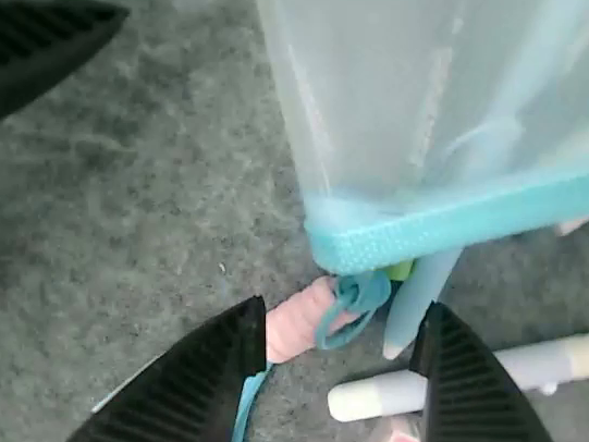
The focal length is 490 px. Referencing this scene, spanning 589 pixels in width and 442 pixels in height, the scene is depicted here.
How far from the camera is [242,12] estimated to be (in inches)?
4.89

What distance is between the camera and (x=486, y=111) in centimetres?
12.9

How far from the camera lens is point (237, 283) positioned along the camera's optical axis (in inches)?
5.70

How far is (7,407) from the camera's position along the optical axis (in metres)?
0.161

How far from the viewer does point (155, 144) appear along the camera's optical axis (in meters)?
0.134

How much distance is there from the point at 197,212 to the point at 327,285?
4.2 cm

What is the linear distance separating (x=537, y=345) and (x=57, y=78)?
140 mm

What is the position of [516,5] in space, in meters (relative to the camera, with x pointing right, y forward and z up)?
(0.054, 0.121, 0.053)

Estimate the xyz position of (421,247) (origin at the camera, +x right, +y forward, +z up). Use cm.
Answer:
(2.7, 10.2, -0.6)

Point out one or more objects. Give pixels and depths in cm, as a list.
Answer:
- teal strap [355, 295]: 13.2 cm
- white pen [536, 365]: 14.0 cm

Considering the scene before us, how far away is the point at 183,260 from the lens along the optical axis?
0.471ft

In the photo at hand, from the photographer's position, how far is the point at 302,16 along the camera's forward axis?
0.405ft

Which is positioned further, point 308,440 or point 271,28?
point 308,440

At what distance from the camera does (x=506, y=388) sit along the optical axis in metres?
0.094

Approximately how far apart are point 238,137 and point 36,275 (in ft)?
0.242

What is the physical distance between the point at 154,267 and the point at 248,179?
0.128 feet

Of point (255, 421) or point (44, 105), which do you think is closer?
point (44, 105)
